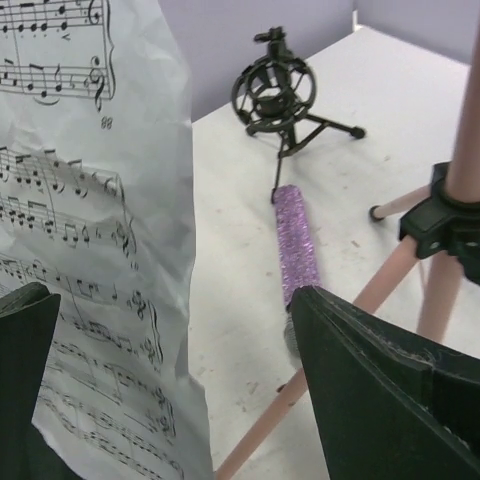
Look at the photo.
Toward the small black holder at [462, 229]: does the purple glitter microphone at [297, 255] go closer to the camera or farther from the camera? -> Closer.
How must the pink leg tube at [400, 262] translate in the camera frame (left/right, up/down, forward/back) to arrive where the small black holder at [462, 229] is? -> 0.8 inches right; 0.7 inches up; 0.9 inches back.
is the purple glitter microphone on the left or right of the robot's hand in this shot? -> Right.
